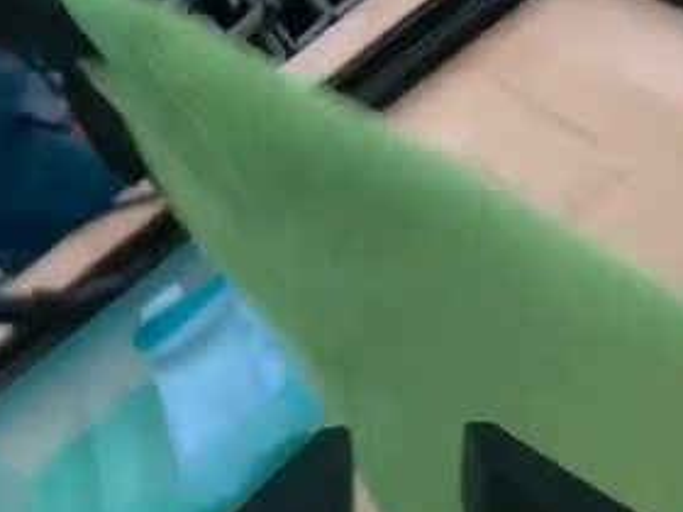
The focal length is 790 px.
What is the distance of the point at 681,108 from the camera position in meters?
0.514

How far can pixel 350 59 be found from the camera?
73.2 cm

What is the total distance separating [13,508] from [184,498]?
0.183 m

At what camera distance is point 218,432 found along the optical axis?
1.651ft

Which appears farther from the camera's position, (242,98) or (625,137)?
(625,137)

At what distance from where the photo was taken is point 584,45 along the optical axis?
606mm

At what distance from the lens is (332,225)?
0.514ft

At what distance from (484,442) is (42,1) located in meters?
0.111

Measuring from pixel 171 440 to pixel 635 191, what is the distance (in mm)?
342

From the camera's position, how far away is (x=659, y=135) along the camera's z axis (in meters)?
0.509

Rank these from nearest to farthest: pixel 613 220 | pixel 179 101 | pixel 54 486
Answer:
1. pixel 179 101
2. pixel 613 220
3. pixel 54 486

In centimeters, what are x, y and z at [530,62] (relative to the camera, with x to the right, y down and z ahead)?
(14.5, -14.8, 62.4)

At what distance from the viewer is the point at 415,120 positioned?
0.651 metres

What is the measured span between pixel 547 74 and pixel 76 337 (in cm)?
40.2

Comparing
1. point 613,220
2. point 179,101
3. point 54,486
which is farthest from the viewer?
point 54,486

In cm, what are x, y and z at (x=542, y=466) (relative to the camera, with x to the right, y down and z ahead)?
(2.3, 2.4, 8.8)

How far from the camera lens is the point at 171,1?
7.125 ft

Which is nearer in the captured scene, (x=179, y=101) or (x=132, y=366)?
(x=179, y=101)

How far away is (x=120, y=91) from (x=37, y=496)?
20.74 inches

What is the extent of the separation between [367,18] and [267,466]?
1.558 ft

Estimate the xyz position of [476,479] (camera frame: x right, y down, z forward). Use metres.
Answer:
(0.016, 0.027, 0.093)

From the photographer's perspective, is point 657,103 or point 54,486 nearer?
point 657,103

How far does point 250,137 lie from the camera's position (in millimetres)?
149
